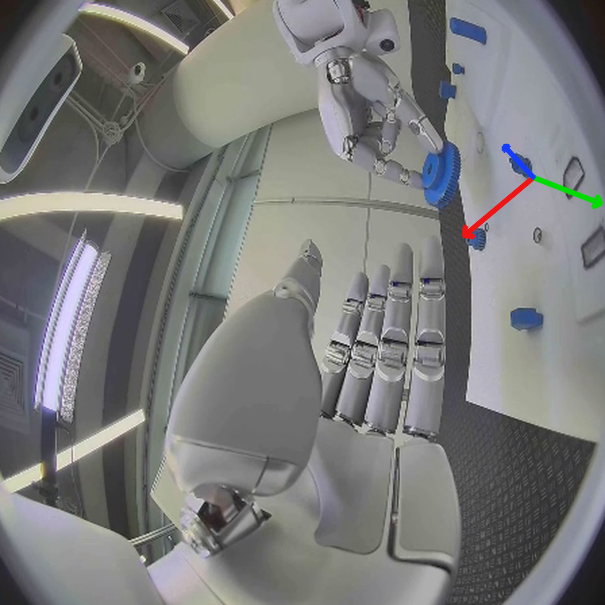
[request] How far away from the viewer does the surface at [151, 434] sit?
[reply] Roughly 134 cm.
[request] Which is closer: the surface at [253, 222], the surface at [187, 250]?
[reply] The surface at [253, 222].
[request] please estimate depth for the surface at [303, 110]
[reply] Roughly 121 cm.
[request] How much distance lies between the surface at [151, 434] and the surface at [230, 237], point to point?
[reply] Roughly 191 cm.
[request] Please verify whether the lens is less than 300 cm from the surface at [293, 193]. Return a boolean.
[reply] True
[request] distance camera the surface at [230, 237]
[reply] Roughly 175 cm.
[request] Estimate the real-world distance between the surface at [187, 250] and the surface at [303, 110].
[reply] Roughly 152 cm.
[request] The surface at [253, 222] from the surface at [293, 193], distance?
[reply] Roughly 34 cm.
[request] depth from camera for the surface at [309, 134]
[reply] Roughly 128 cm.
